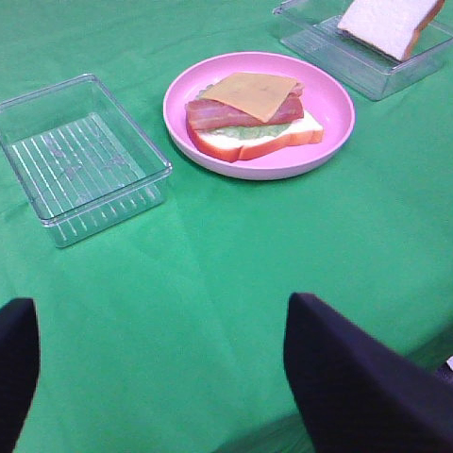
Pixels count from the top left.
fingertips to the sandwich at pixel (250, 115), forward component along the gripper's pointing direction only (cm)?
40.8 centimeters
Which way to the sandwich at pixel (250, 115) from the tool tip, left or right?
Right
